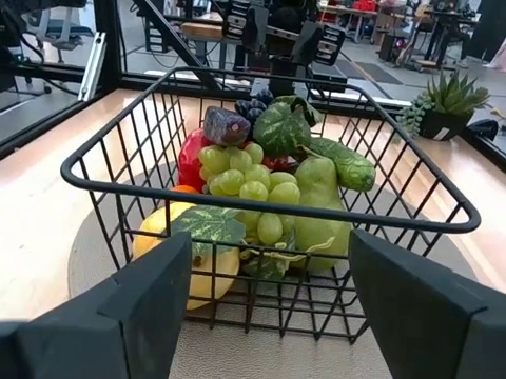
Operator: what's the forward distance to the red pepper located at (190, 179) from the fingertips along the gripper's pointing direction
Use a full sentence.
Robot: Depth-wise, along the approach, the red pepper located at (190, 179) lies in front of the fingers by 22.2 centimeters.
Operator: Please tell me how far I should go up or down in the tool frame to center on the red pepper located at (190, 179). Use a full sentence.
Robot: In the end effector's frame, the vertical correction needed to align with the red pepper located at (190, 179) is 5.5 centimeters down.
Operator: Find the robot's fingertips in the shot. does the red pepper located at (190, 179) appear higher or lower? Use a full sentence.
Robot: In the shot, the red pepper located at (190, 179) appears higher than the robot's fingertips.
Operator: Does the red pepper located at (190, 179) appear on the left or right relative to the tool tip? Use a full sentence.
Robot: From the hand's current position, the red pepper located at (190, 179) is to the left.
